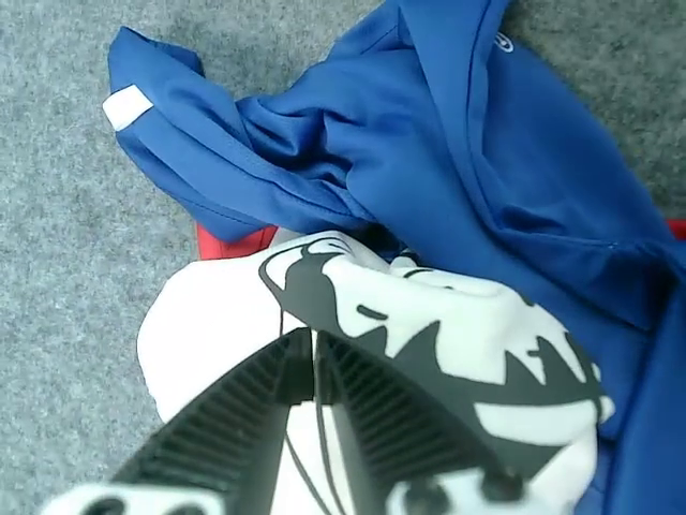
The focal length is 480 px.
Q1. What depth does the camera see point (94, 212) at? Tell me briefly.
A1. Relative to the camera, point (94, 212) sits at a depth of 24.7 cm.

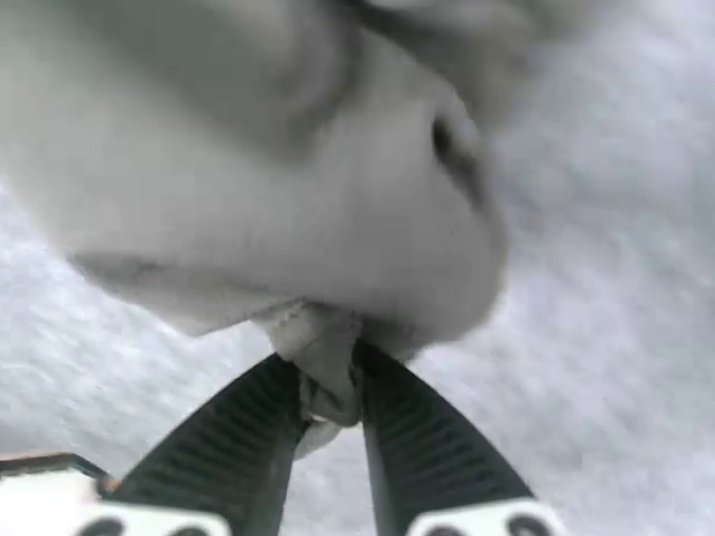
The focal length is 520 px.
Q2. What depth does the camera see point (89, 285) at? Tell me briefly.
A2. Relative to the camera, point (89, 285) sits at a depth of 18.1 cm.

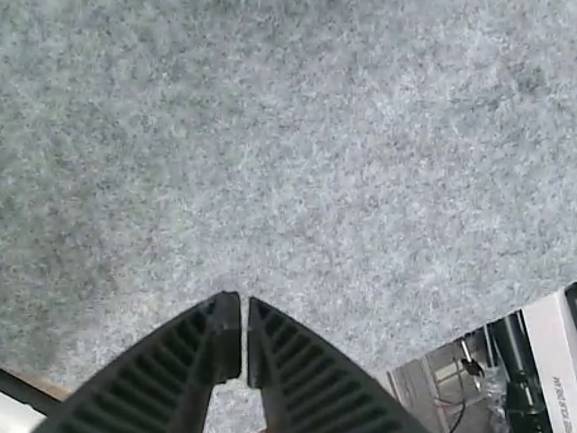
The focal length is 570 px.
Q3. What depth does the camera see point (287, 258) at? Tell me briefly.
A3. Relative to the camera, point (287, 258) sits at a depth of 23.9 cm.

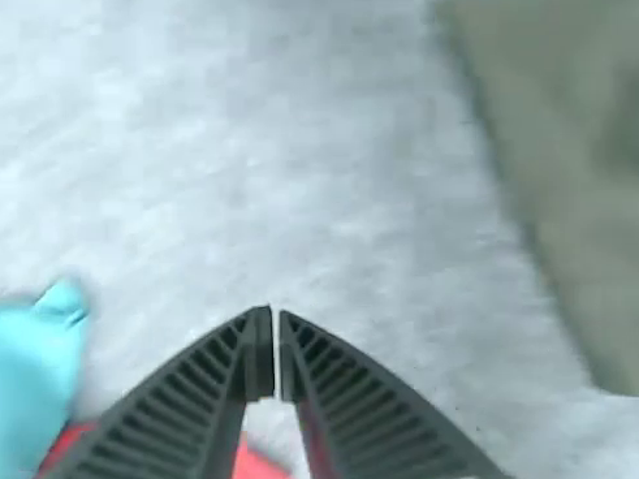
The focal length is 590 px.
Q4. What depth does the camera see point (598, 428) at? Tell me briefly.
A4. Relative to the camera, point (598, 428) sits at a depth of 24.6 cm.

